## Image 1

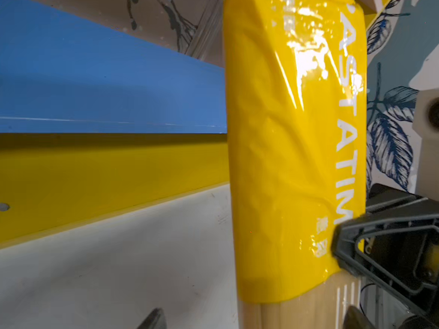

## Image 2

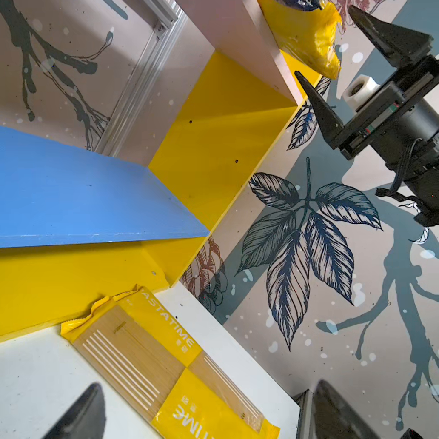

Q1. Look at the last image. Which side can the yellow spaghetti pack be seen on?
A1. Left

